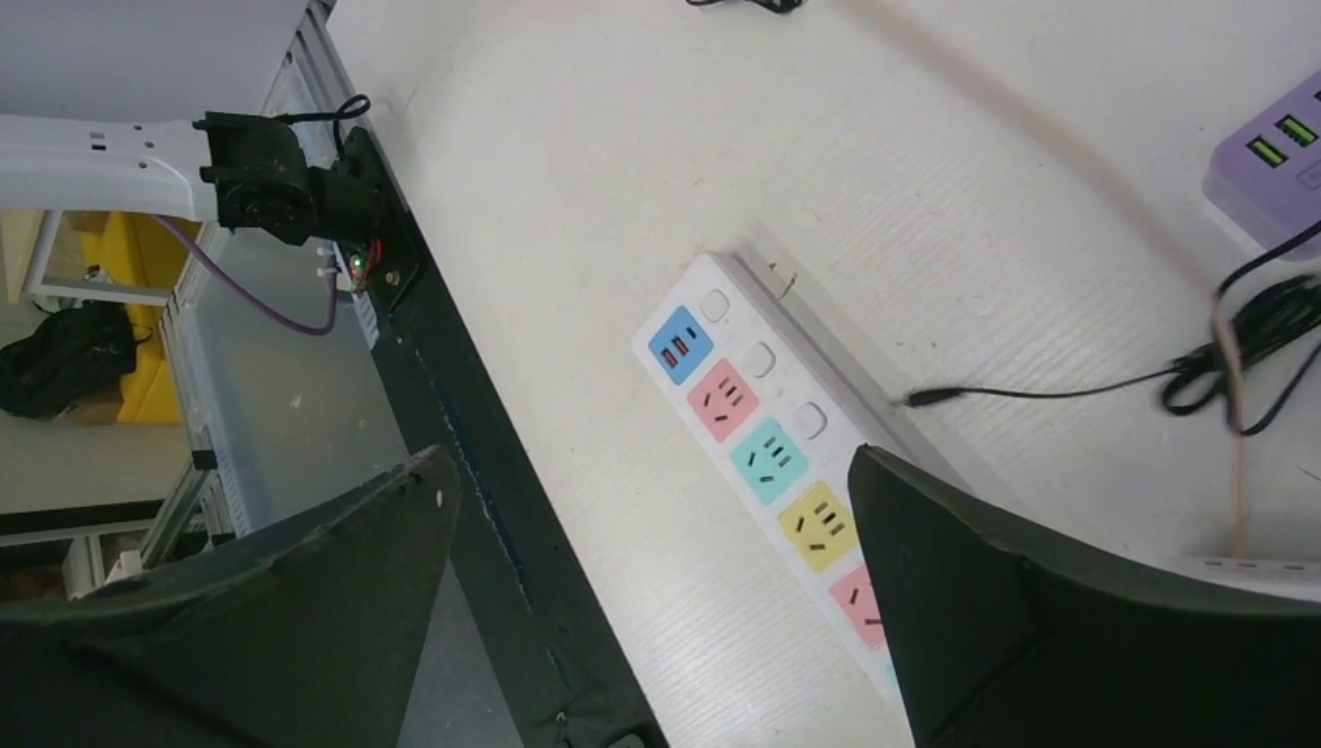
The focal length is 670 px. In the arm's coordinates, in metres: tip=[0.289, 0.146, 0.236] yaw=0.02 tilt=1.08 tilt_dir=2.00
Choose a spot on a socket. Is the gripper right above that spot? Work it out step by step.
Socket: pixel (722, 398)
Where the gripper would land: (929, 439)
Error right in the image ~ -0.100 m
Error up in the image ~ 0.022 m
Image right, in the arm's axes = (cos(yaw), sin(yaw)) = (cos(0.02), sin(0.02)) = (1.000, 0.020)
Image up, in the arm's axes = (-sin(yaw), cos(yaw)) = (-0.020, 1.000)
Move = error right * image right + error up * image up = -0.100 * (1.000, 0.020) + 0.022 * (-0.020, 1.000) = (-0.100, 0.020) m
Target = tip + move = (0.289, 0.146) + (-0.100, 0.020) = (0.189, 0.166) m
Length of the move = sqrt((-0.100)**2 + 0.020**2) = 0.102 m
Lined up (within 0.02 m)? 0.102 >= 0.02, so no
